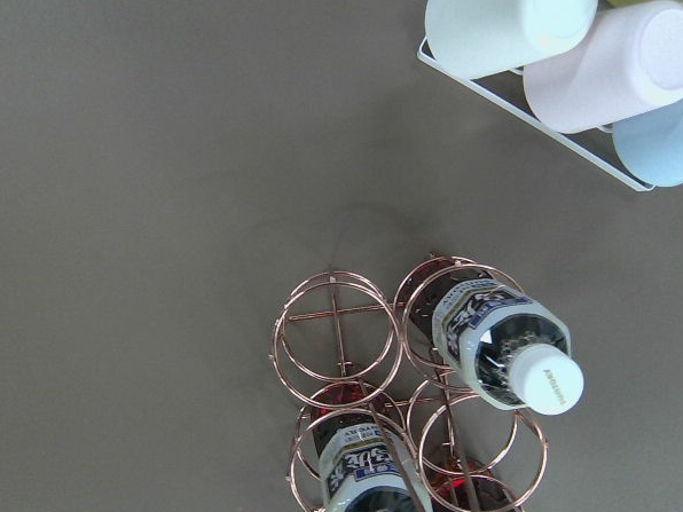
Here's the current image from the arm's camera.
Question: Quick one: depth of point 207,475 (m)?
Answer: That's 0.465 m.

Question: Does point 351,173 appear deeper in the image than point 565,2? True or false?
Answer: True.

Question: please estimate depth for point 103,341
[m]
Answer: Depth: 0.454 m.

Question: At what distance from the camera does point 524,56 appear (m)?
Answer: Close to 0.313 m.

